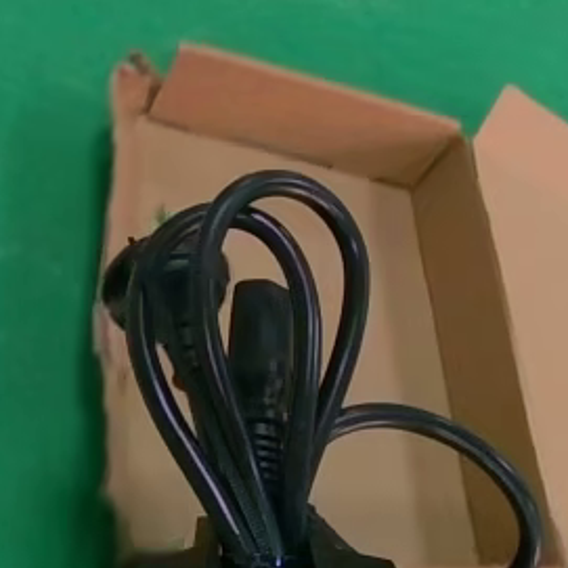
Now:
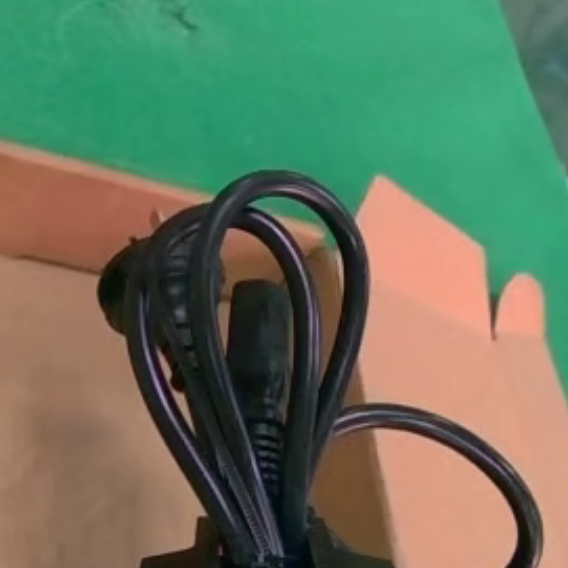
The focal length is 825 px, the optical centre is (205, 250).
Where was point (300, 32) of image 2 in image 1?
out of view
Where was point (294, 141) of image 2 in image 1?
[446, 74]
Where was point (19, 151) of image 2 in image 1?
[242, 59]
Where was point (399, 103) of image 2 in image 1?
[541, 46]
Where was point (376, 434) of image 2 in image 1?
[501, 261]
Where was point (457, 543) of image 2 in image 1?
out of view
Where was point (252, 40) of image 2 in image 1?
out of view
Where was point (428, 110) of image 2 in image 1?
out of view
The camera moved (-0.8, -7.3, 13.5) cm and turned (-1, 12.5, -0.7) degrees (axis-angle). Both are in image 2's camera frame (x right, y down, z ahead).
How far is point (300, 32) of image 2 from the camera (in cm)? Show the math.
In image 1: out of view, so can't triangulate
Depth ≈ 52.2 cm
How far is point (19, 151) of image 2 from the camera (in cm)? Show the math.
In image 1: (242, 59)
Lens distortion: small
Without the rotation = (242, 59) rotated by (1, -12.5, 0.7) degrees = (63, 40)
Shift in y = 40 − 151 = -111 px
Pixels from centre = 40 − 250 = -210 px
Depth = (focal length × move down − pixels from centre × move ahead) ÷ shift = (825 × (-7.3) − (-210) × 13.5) ÷ (-111) = (-6022.5 − (-2835)) ÷ (-111) = -3187.5 ÷ (-111) = 28.7 cm
